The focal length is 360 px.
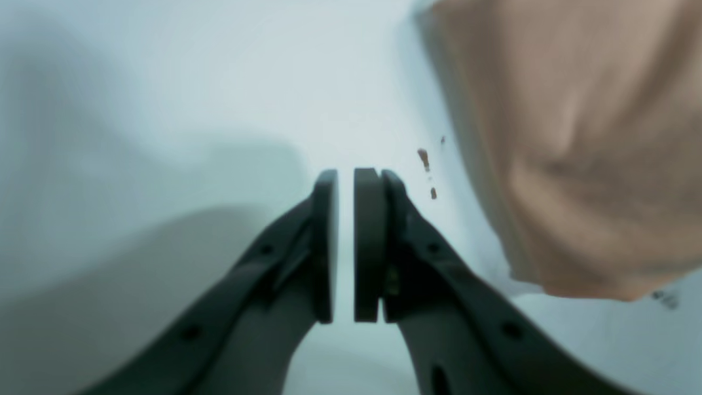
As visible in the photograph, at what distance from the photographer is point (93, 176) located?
6.55 inches

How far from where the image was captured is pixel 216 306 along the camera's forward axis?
0.066 metres

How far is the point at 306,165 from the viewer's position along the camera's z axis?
0.158 m

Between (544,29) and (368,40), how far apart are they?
0.238ft

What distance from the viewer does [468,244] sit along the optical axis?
0.165 m

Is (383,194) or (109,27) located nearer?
(383,194)

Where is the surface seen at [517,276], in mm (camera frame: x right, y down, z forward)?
(84, 40, 177)

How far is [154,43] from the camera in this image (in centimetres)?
15.9

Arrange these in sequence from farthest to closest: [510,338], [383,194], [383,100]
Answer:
[383,100] → [383,194] → [510,338]

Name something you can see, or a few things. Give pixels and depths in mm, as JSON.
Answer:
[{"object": "T-shirt", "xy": [617, 139], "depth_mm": 162}]

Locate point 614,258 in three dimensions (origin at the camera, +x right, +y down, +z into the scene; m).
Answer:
(0.129, 0.030, 0.169)

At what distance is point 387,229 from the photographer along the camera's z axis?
0.092m

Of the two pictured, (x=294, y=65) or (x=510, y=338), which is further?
(x=294, y=65)

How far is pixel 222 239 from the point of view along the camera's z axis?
0.165m

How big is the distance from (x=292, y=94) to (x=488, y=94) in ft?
0.278

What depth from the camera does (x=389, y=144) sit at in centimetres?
15.3

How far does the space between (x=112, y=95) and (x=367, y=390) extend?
0.183m

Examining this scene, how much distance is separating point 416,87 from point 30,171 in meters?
0.183
